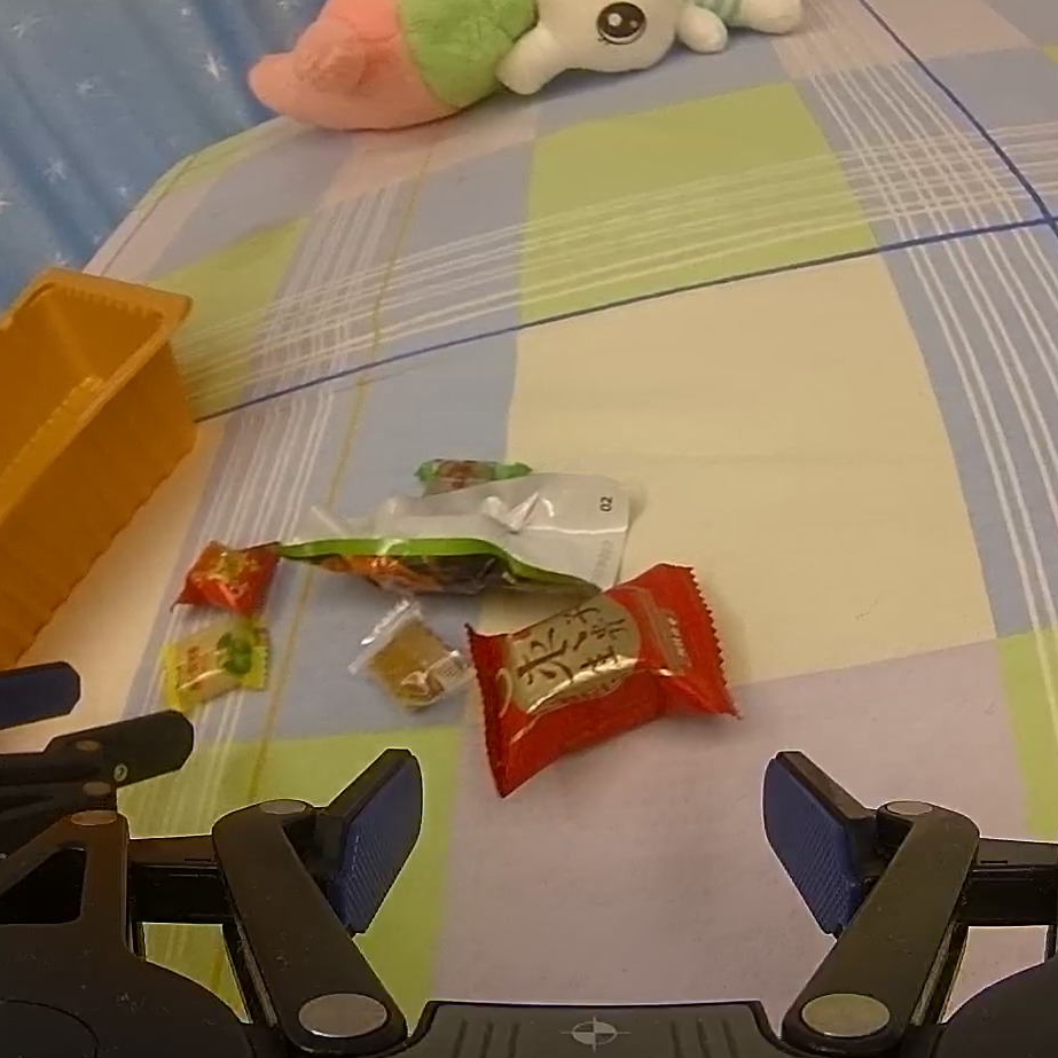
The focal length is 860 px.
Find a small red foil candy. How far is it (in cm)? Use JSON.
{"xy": [629, 657], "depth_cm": 20.2}
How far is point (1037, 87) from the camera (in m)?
0.345
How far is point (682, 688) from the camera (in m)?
0.202
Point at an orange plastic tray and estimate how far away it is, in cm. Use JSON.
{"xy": [63, 455], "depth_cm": 29.6}
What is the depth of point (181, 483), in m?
0.360
